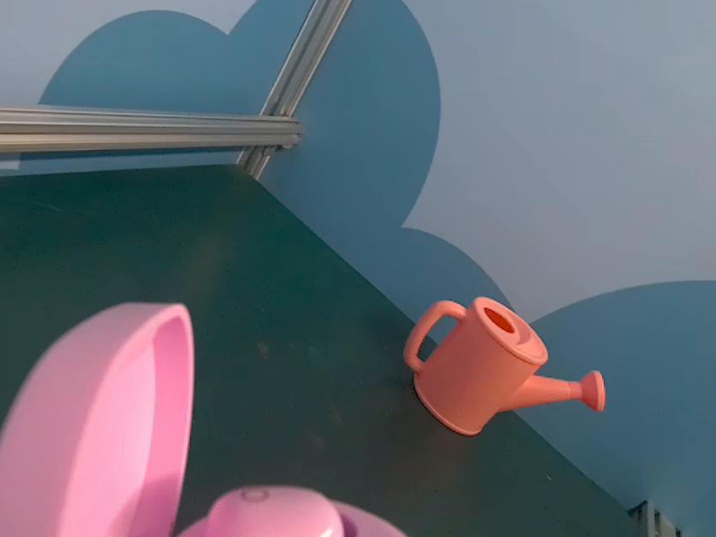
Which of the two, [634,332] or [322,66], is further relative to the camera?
[322,66]

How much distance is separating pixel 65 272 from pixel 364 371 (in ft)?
1.072

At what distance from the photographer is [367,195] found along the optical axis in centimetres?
80.7

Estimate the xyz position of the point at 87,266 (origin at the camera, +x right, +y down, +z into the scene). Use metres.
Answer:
(-0.247, 0.000, 0.488)

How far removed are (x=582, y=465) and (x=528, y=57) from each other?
0.477 m

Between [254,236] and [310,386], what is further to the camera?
[254,236]

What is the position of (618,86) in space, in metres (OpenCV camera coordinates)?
(0.284, -0.191, 0.682)

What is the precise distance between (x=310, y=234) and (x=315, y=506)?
28.70 inches

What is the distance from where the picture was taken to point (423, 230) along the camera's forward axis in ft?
2.588

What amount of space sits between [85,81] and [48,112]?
0.063 meters

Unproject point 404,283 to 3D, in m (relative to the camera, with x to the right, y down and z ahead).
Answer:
(0.057, 0.021, 0.812)

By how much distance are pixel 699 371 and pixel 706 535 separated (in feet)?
0.610

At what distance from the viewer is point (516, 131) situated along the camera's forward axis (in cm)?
72.7

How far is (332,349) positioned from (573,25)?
44.1 centimetres

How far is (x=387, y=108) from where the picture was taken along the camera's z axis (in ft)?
2.543

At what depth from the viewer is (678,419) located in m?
0.727

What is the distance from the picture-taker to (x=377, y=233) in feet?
2.665

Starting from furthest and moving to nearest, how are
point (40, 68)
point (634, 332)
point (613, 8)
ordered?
point (634, 332), point (613, 8), point (40, 68)

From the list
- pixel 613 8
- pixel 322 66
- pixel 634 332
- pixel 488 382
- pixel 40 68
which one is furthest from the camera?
pixel 322 66

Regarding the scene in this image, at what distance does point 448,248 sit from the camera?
2.566ft

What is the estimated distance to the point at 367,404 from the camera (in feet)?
1.957

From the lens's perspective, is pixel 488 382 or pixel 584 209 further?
pixel 584 209

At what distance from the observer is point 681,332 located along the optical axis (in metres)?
0.710
